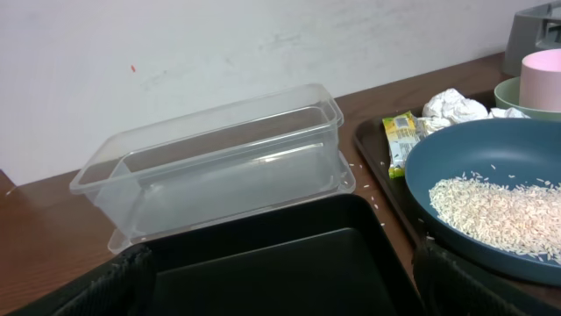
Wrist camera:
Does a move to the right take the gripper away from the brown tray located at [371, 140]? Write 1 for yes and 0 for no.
0
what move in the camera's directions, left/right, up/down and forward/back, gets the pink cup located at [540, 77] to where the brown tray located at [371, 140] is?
15.3 cm left, 6.4 cm down, 12.8 cm forward
